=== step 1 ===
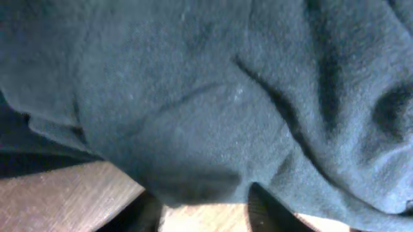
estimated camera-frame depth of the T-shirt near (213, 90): 3.6 inches
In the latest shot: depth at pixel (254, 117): 3.8 inches
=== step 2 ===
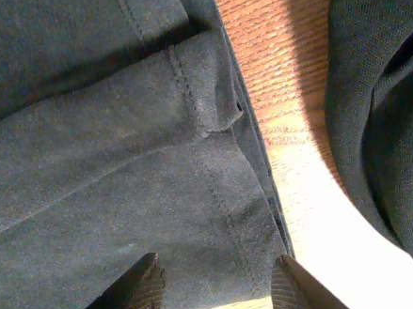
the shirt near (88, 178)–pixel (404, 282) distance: 7.3 inches
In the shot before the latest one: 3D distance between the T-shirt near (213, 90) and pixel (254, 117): 0.9 inches
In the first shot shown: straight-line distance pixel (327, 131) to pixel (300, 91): 1.0 inches
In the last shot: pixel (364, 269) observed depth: 6.7 inches
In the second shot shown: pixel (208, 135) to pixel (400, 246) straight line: 4.6 inches
